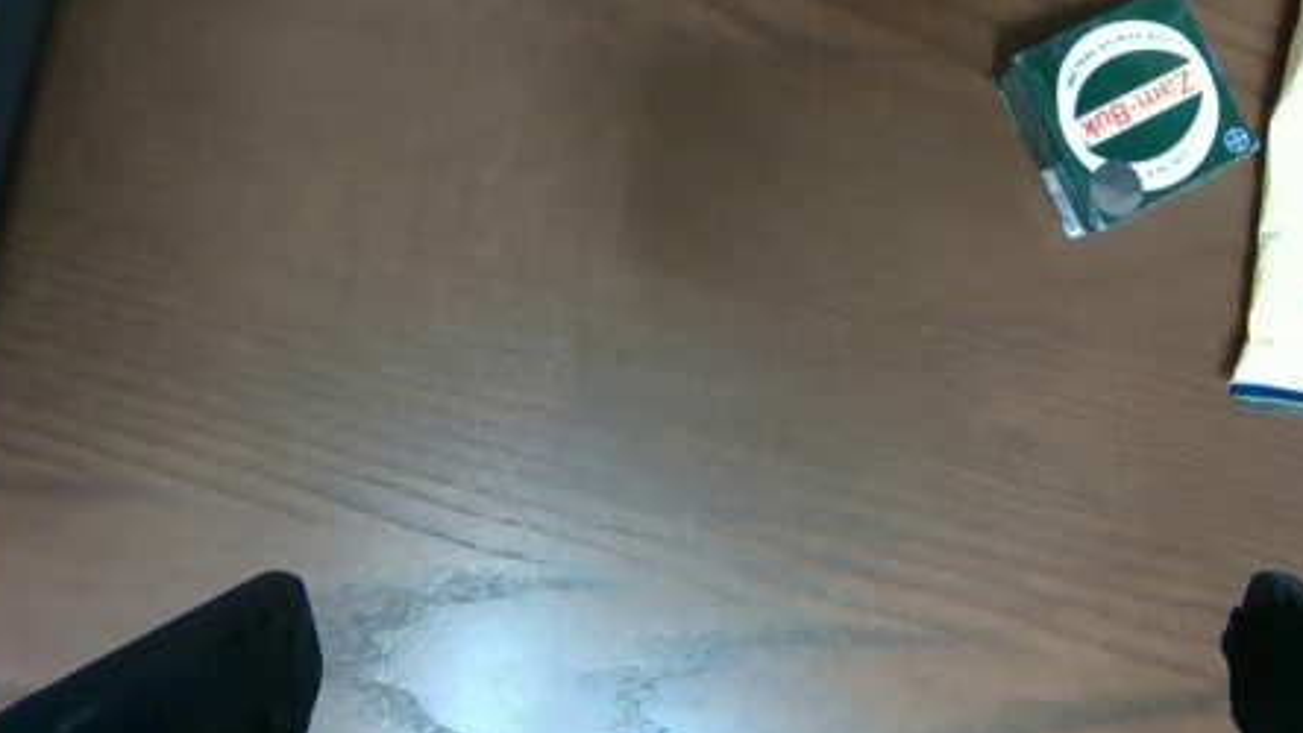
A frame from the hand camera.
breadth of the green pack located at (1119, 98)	6.5cm
